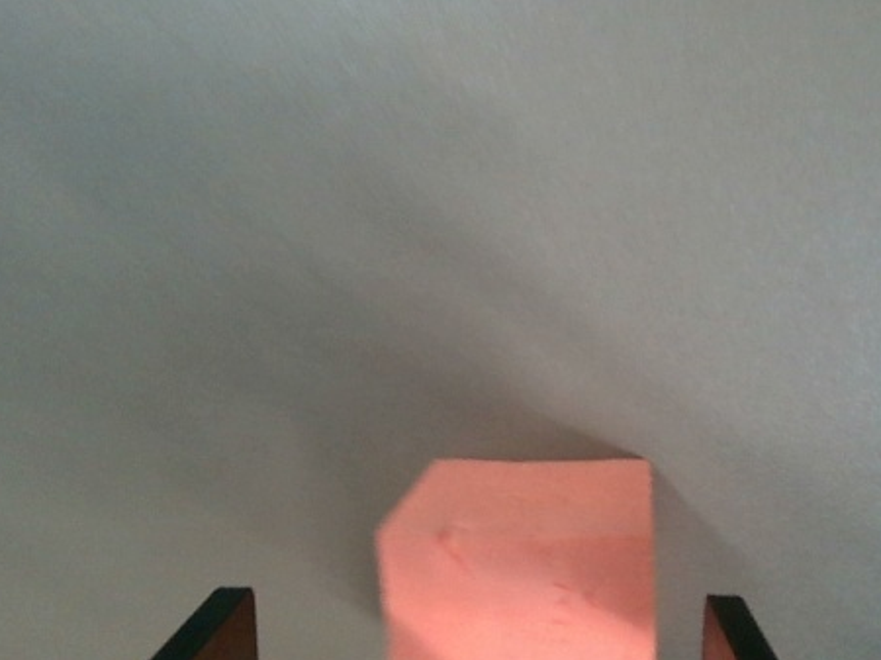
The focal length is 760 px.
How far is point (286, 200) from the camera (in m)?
0.217
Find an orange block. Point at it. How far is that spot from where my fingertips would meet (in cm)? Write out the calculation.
Where the fingertips would meet: at (481, 638), depth ≈ 16.4 cm
Orange block: at (515, 566), depth ≈ 16.9 cm
Ahead = object depth - fingertip depth = 16.9 - 16.4 = 0.5 cm
Right of the fingertips ≈ 0.7 cm
Down from the fingertips ≈ -1.4 cm
Total distance = √(ahead² + right² + down²) = √(0.5² + 0.7² + (-1.4)²) = 1.6 cm
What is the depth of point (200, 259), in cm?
22.3
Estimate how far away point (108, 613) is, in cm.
24.5
